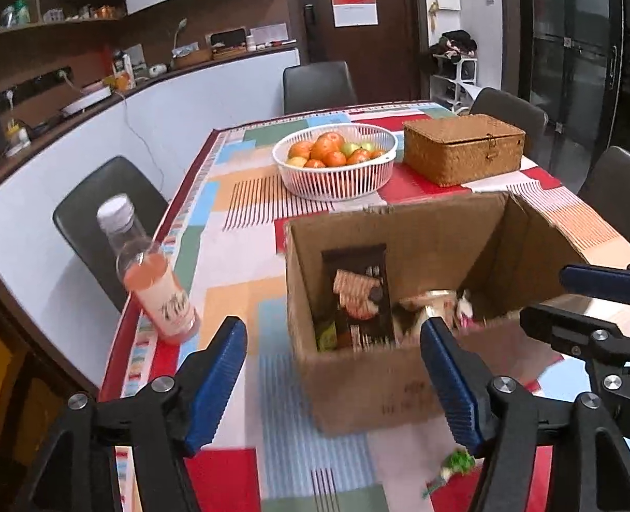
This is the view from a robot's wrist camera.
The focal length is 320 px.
Depth-wise, which is further back, point <588, 191> or point <394, 497>? -> Of point <588, 191> and point <394, 497>, the one sitting further away is point <588, 191>.
What is the distance between the camera and point <316, 46>? -> Looking through the camera, point <316, 46> is about 198.4 centimeters away.
Does point <351, 473> appear deeper in the image than point <324, 307>? -> no
Guess how far point <530, 16> is from the lens. -> In camera coordinates, point <530, 16> has a depth of 110.8 centimeters.
Tell me how far into the scene point <457, 451> sits, measured from the camera. -> Seen from the camera, point <457, 451> lies at a depth of 22.0 centimeters.
What distance is there between point <394, 497> and point <351, 473>? -> In the real scene, point <394, 497> and point <351, 473> are separated by 4.6 centimeters, point to point.
